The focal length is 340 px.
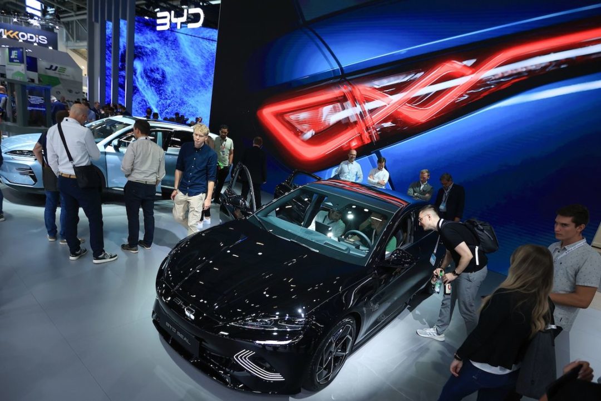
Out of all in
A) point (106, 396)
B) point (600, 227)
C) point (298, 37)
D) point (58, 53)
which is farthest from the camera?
point (58, 53)

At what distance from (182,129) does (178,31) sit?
12071 mm

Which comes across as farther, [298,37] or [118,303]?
[298,37]

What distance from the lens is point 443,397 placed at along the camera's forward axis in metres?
2.02

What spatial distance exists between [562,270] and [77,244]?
180 inches

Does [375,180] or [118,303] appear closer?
[118,303]

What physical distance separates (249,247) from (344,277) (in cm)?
84

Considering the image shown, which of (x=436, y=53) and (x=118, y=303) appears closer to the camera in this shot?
(x=118, y=303)

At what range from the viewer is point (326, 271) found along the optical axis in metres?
2.60

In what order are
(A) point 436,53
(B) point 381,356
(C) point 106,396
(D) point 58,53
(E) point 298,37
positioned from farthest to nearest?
(D) point 58,53 > (E) point 298,37 > (A) point 436,53 > (B) point 381,356 > (C) point 106,396

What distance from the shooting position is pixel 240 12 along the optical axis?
337 inches

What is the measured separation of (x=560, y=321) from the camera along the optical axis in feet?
7.80

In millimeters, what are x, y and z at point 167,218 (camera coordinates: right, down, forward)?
(-2246, 309, 5652)

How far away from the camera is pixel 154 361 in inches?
100

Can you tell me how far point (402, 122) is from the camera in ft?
22.0

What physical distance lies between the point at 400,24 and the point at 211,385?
6.74 metres

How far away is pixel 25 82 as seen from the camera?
1174 centimetres

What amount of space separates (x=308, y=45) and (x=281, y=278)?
6577 mm

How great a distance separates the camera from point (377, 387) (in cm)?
262

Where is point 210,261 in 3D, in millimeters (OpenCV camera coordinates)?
(-708, 478, 2641)

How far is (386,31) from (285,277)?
19.6ft

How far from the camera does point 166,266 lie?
273cm

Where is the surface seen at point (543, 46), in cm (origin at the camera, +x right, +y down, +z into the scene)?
(372, -236, 513)
